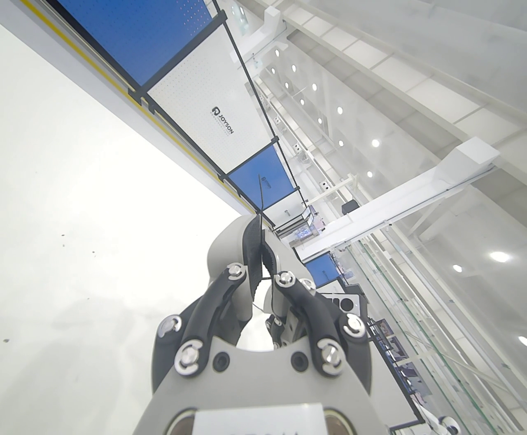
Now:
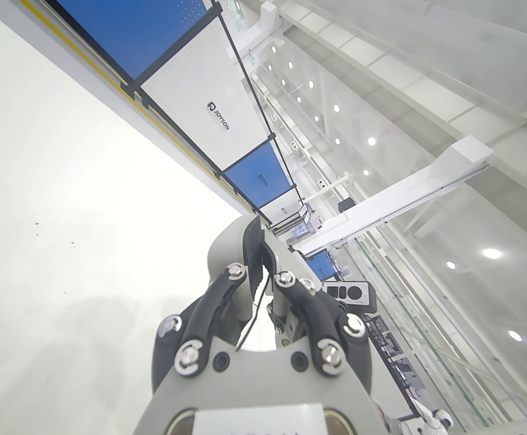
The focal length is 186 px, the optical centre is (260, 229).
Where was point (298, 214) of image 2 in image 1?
[301, 216]
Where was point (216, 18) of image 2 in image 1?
[221, 25]
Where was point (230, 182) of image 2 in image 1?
[234, 185]
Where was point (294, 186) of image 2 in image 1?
[297, 188]
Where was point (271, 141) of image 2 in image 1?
[275, 144]
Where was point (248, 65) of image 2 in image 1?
[252, 69]
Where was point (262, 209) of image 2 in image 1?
[265, 211]
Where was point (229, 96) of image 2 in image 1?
[233, 100]
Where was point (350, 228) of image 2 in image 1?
[354, 230]
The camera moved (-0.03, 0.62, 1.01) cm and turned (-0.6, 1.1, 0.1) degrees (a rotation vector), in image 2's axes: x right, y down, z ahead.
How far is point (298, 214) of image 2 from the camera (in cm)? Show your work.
Match in image 1: (301, 216)
Lens distortion: small
Corrected for the turn = (301, 216) rotated by (0.6, -1.1, -0.1) degrees = (297, 214)
Parallax in x = 297 - 298 = -1 px, too small to triangulate
Estimated depth ≈ 338.9 cm
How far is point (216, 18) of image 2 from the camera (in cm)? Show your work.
Match in image 1: (221, 25)
Lens distortion: too large to triangulate
Estimated depth ≈ 133.1 cm
